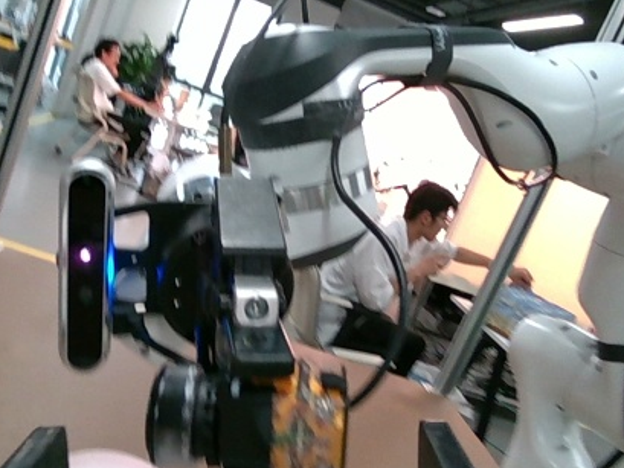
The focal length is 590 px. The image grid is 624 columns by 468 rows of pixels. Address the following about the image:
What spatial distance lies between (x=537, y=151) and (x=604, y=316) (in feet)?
0.91

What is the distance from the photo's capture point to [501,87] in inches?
21.50

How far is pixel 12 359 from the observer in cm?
93.5

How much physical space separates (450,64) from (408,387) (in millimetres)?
1131

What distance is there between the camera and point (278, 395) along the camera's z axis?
28.0 centimetres

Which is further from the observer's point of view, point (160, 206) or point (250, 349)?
point (160, 206)

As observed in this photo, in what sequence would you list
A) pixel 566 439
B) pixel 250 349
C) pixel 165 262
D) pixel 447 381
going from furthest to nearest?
pixel 447 381, pixel 566 439, pixel 165 262, pixel 250 349

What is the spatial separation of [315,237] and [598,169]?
373mm

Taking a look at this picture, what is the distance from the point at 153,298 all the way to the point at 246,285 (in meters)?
0.07

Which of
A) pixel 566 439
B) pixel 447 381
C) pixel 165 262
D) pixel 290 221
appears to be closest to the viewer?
pixel 165 262

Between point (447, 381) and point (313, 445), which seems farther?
point (447, 381)

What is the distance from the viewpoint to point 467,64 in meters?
0.53

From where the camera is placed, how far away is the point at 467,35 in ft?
1.73

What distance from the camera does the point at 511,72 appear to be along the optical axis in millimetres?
545

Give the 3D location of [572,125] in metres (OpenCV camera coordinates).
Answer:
(0.250, -0.104, 0.575)

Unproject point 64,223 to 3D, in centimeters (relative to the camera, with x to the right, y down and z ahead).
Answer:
(-12.6, -0.5, 29.5)

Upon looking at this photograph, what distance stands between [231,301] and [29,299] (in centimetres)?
100.2

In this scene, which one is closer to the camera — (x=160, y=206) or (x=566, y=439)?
(x=160, y=206)

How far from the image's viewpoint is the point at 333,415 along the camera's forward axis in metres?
0.29

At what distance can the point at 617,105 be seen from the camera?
0.59 metres

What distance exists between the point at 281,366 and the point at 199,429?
0.05 m

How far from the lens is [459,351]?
5.405ft

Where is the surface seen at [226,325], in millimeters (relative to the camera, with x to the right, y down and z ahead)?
(-42, 45, 290)
